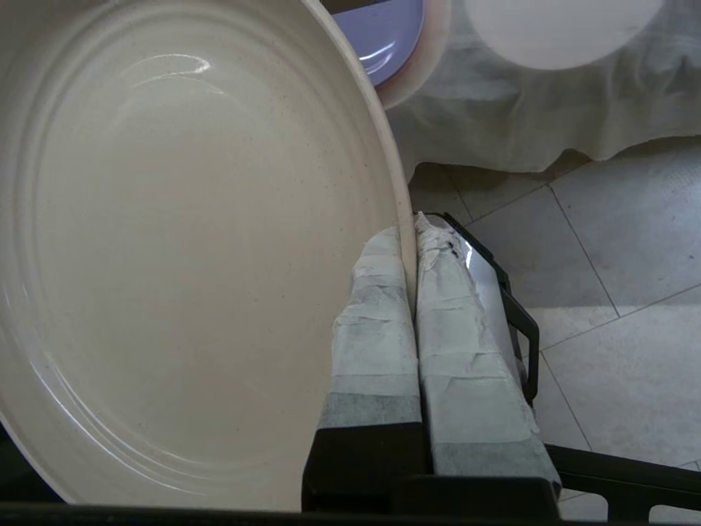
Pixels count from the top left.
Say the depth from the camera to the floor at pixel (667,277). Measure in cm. approx. 93.7cm
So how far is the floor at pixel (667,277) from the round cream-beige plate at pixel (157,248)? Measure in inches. approx. 41.2in
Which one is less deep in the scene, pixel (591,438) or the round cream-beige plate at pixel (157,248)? the round cream-beige plate at pixel (157,248)
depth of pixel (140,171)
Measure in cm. approx. 17.8cm
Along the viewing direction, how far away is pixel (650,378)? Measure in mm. approx. 957mm
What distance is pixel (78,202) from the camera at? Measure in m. approx. 0.187m
